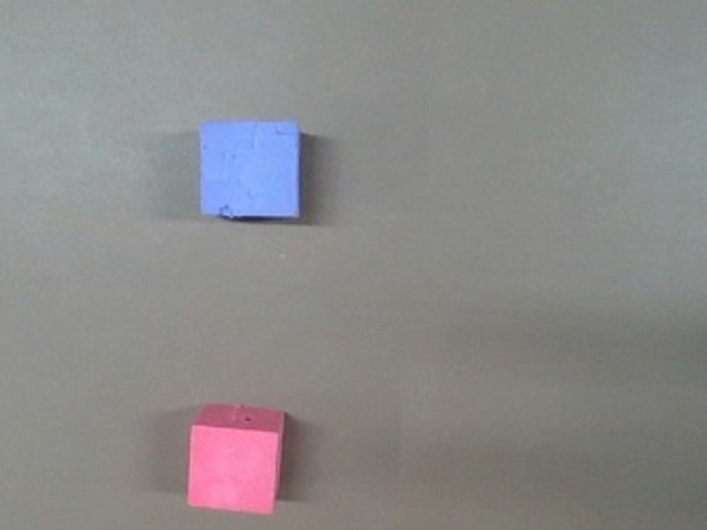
How far should the jaws open to grab the block at 248,154? Answer in a sentence.
Edge to edge, the block at 248,154 spans 2.4 inches.
Looking at this photo, what's the depth of the block at 248,154? Answer in a sentence.
The camera depth at the block at 248,154 is 20.6 inches.
